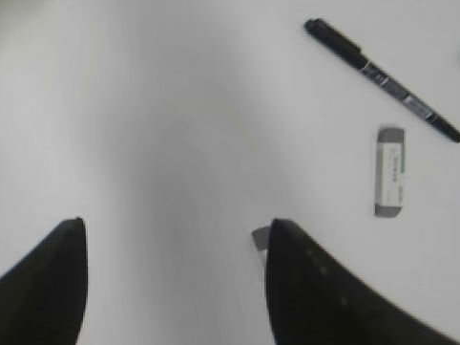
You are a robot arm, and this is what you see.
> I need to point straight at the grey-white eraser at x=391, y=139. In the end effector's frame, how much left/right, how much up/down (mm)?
Move 152 mm to the right and 49 mm down.
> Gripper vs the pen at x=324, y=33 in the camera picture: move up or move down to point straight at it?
Move up in the image.
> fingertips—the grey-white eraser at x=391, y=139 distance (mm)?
That's about 259 mm.
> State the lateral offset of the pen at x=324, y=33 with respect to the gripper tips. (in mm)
Close to 103 mm to the right.
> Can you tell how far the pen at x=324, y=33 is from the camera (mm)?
Its depth is about 320 mm.
